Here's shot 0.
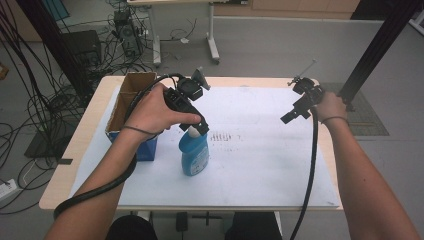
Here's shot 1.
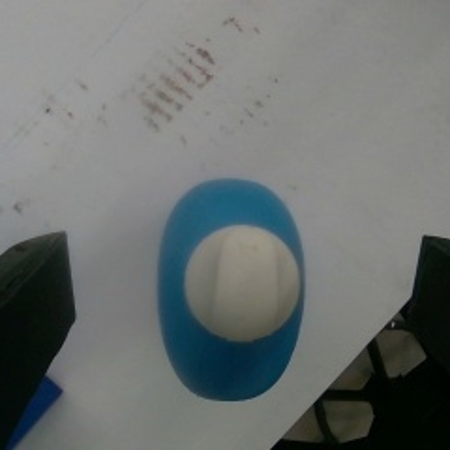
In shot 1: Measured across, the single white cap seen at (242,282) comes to 3.1cm.
